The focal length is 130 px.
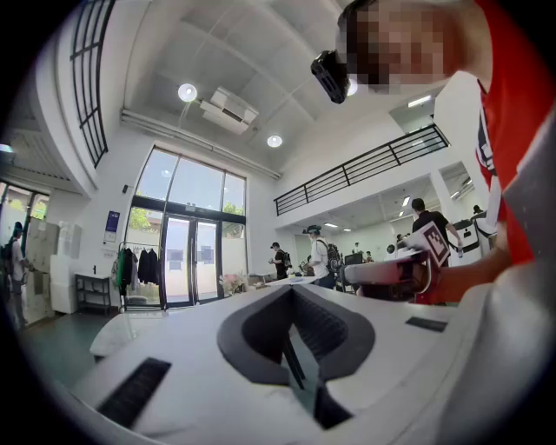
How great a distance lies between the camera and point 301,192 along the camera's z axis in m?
4.216

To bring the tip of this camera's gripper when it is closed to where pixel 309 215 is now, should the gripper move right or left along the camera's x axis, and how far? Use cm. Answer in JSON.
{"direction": "right", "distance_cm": 71.7}

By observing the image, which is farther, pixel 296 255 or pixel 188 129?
pixel 296 255

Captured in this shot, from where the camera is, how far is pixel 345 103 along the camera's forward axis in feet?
10.796

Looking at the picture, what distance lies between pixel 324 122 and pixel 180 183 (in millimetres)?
4925

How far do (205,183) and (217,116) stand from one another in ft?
6.346

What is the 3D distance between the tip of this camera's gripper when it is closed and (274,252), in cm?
440.6

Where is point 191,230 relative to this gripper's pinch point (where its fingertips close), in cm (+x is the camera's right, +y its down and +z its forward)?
(-238.1, 22.8, 281.8)

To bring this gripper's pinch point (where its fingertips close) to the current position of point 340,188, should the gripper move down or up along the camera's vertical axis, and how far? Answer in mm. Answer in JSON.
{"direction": "up", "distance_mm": 891}

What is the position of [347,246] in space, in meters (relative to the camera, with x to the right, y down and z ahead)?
(3.041, 1.308, 6.011)

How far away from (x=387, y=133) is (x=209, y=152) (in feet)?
16.321

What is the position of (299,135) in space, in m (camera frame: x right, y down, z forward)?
(0.542, -3.189, 4.434)

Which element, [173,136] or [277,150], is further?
[277,150]

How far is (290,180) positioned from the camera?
4632 millimetres

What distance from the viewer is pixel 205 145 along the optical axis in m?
3.152

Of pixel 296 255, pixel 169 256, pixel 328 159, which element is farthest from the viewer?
pixel 296 255

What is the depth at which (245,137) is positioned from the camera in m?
4.127

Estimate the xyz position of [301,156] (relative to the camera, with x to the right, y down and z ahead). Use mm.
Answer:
(604, -2233, 4379)

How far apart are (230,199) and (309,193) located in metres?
2.510

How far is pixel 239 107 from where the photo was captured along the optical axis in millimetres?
2575

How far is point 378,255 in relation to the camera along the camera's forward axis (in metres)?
5.104

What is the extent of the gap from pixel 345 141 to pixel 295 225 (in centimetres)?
340.2

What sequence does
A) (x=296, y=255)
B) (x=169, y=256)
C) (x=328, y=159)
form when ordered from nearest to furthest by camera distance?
1. (x=169, y=256)
2. (x=328, y=159)
3. (x=296, y=255)

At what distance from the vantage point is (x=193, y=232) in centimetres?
295.3

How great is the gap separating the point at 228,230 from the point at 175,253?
1.548m

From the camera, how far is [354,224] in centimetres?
538.5

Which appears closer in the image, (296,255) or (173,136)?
(173,136)
